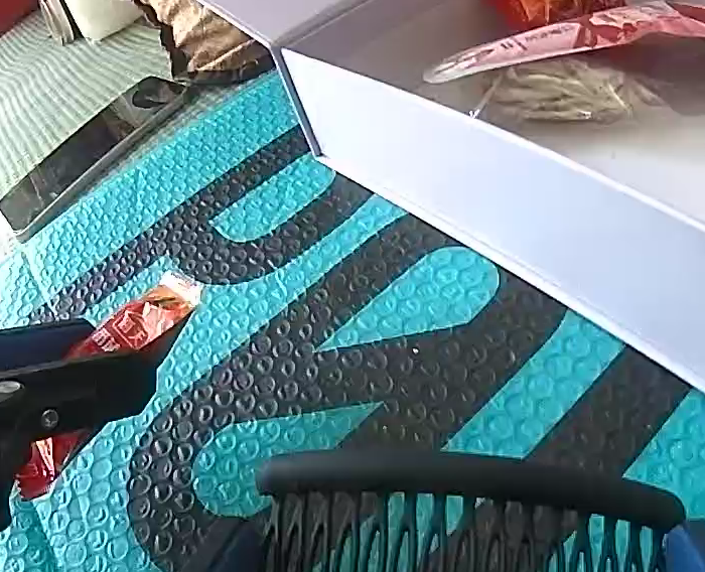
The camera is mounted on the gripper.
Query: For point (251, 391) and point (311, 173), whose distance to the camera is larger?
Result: point (311, 173)
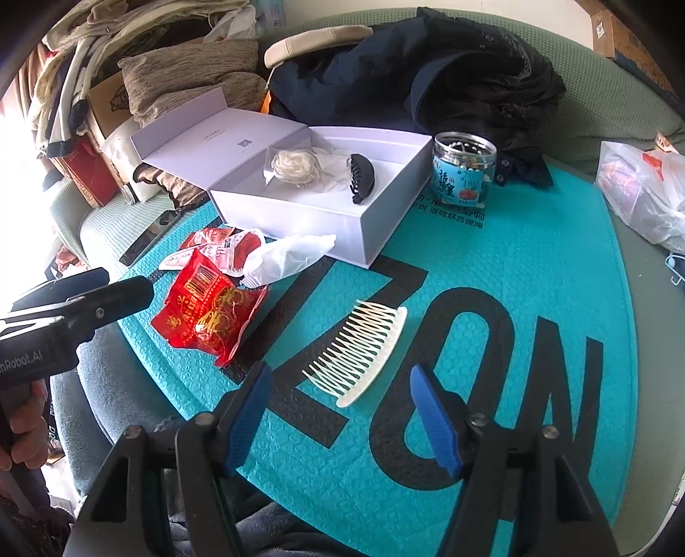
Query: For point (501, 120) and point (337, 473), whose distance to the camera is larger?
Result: point (501, 120)
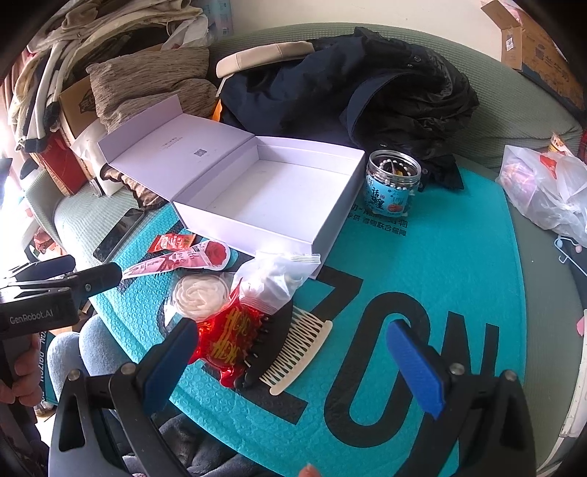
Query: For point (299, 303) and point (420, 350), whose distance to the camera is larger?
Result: point (299, 303)
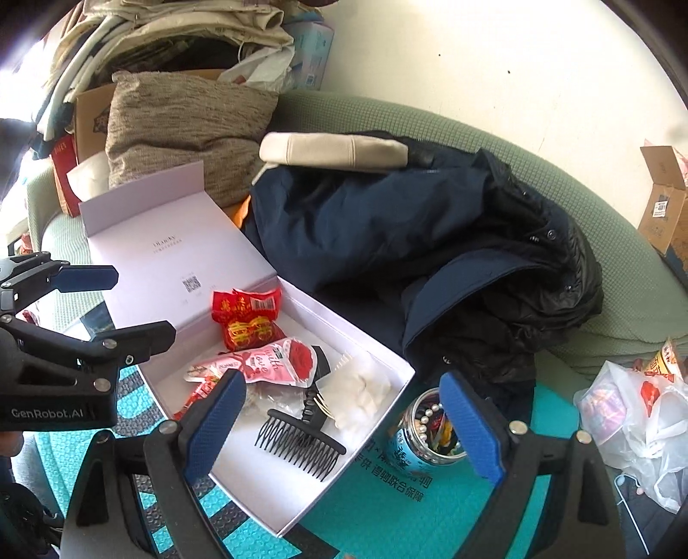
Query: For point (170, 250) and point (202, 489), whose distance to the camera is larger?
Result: point (170, 250)
